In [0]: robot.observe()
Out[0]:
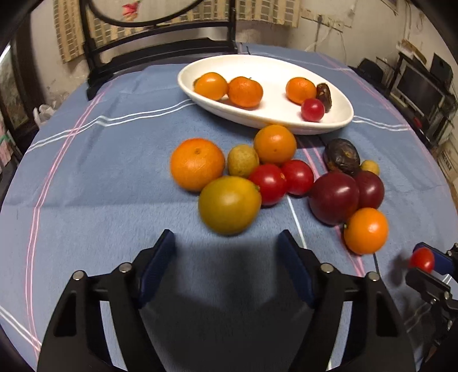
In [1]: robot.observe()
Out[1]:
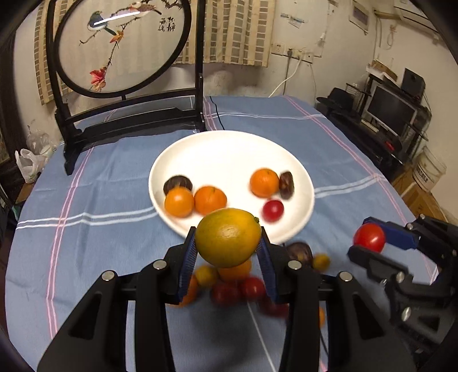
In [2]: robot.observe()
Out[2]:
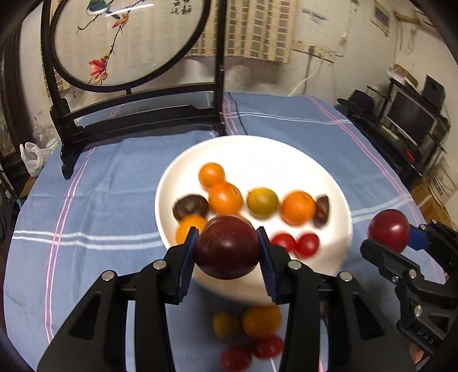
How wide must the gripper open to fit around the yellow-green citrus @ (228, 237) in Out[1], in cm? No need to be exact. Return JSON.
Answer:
{"value_cm": 4}
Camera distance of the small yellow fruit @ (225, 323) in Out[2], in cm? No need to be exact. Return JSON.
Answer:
{"value_cm": 12}
